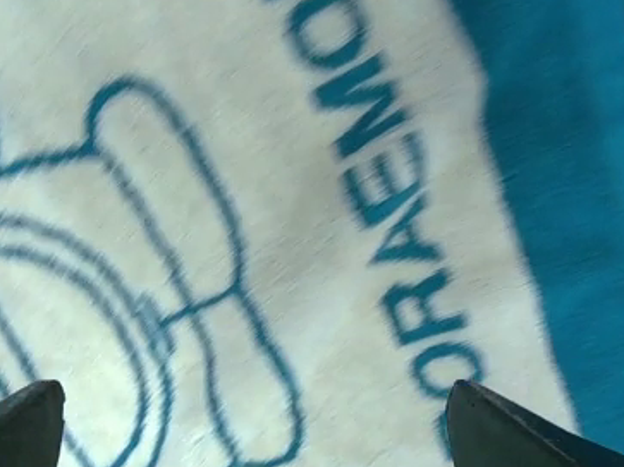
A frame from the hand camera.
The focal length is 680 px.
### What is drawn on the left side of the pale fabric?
Blue outlines with curved lines

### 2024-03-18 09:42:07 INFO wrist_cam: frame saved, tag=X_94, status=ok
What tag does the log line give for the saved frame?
X_94

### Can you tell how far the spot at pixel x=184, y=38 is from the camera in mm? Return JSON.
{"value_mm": 232}

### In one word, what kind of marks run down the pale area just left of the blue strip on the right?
Letters

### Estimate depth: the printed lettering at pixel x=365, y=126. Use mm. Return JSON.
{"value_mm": 235}

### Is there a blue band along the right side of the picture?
Yes, a blue band runs down the right side.

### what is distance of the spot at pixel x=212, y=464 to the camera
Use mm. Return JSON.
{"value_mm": 265}

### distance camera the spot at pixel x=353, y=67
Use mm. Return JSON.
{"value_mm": 232}

